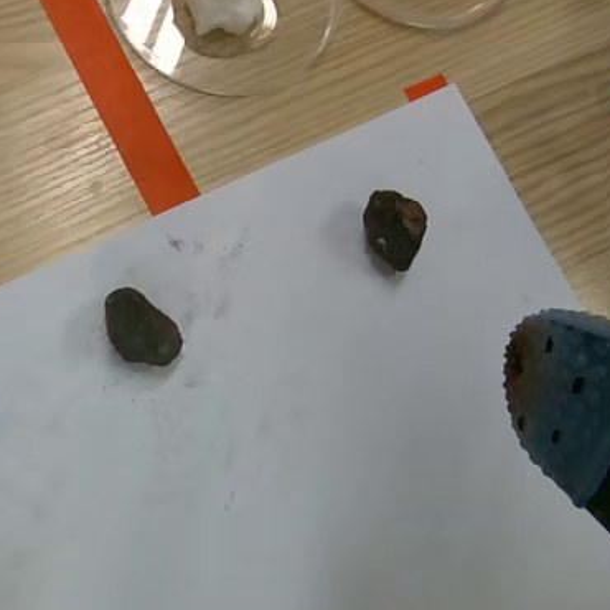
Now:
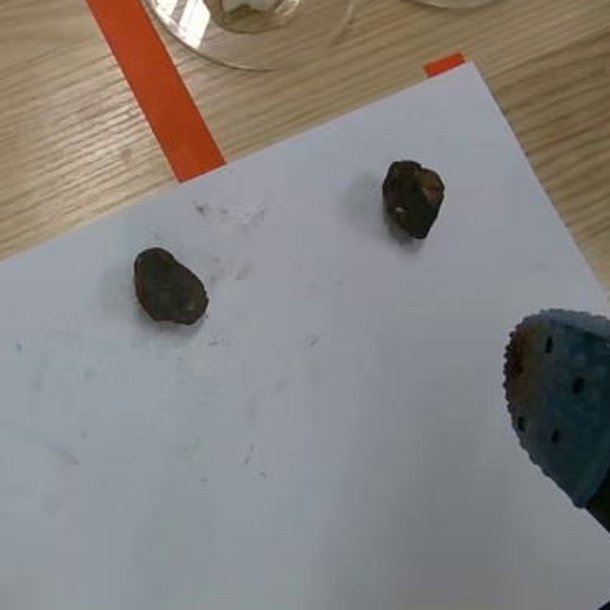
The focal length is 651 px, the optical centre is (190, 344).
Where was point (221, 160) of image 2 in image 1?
[195, 191]
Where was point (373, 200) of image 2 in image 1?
[354, 231]
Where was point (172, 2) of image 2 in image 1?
[145, 26]
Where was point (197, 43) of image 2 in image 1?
[169, 69]
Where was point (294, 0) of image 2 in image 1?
[269, 23]
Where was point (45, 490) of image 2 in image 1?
[14, 544]
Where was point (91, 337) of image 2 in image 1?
[61, 380]
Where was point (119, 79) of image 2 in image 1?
[88, 108]
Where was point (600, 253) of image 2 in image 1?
[588, 280]
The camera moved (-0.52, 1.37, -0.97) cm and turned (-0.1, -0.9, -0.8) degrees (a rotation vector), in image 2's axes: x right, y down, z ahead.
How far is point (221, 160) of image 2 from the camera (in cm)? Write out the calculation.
Match in image 1: (195, 191)
Lens distortion: small
Corrected for the turn = (195, 191) rotated by (0.1, 0.9, 0.8) degrees = (207, 190)
Parallax in y = 190 - 160 = 30 px
Pixels from centre = 190 - 344 = -154 px
Depth = (focal length * move down - pixels from centre * move ahead) / parallax = (651 * 1.37 - (-154) * (-0.97)) / 30 = (891.87 - 149.38) / 30 = 742.49 / 30 = 24.7 cm
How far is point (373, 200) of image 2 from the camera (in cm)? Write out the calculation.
Match in image 1: (354, 231)
Lens distortion: small
Corrected for the turn = (354, 231) rotated by (0.1, 0.9, 0.8) degrees = (367, 232)
Parallax in y = 232 - 200 = 32 px
Pixels from centre = 232 - 344 = -112 px
Depth = (focal length * move down - pixels from centre * move ahead) / parallax = (651 * 1.37 - (-112) * (-0.97)) / 32 = (891.87 - 108.64) / 32 = 783.23 / 32 = 24.5 cm
